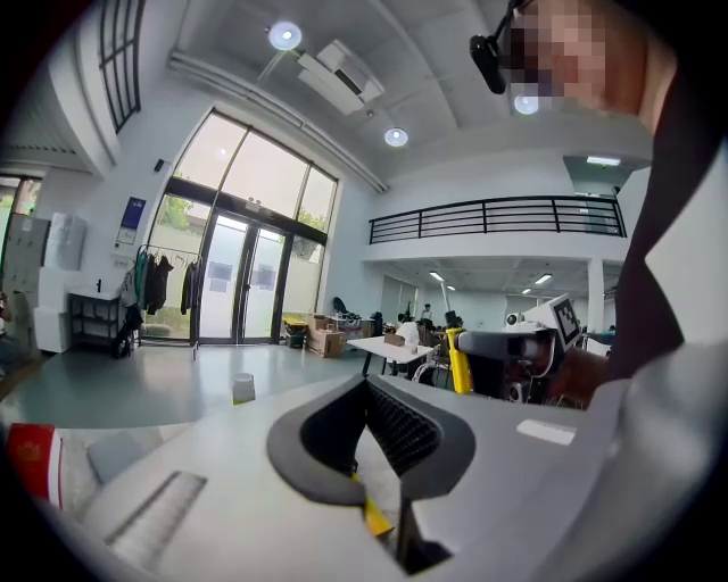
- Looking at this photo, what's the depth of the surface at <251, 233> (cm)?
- approx. 292.4cm
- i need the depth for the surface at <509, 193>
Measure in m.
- approx. 2.757m
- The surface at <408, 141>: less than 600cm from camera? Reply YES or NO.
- YES
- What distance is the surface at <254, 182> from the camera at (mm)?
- approx. 2808mm
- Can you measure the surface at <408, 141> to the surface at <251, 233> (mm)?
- approx. 4638mm
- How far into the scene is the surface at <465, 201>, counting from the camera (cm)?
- approx. 334.3cm
